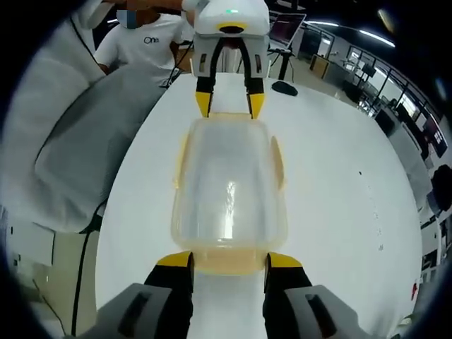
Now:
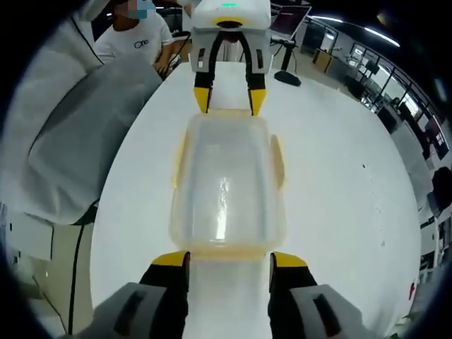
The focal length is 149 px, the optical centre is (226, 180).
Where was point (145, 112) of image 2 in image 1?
[148, 123]
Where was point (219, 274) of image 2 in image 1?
[221, 277]
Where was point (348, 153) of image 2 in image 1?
[345, 159]
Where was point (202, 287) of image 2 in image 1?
[205, 290]
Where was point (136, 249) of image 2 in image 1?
[141, 255]
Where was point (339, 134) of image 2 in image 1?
[336, 140]
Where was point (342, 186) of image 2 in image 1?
[340, 191]
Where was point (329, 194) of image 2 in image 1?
[326, 199]
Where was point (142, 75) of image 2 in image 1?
[144, 86]
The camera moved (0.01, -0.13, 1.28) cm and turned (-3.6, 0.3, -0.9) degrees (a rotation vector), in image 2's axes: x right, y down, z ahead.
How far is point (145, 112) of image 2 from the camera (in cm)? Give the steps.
In image 1: (148, 123)
Lens distortion: too large to triangulate
Depth ≈ 30.1 cm
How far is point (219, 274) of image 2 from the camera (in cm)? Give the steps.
In image 1: (221, 277)
Lens distortion: too large to triangulate
Depth ≈ 16.6 cm
